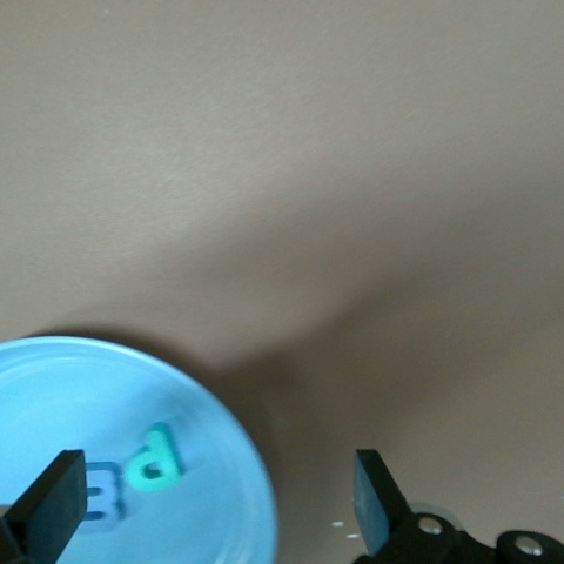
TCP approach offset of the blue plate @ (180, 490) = 65mm
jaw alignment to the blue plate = left 26mm, then down 48mm
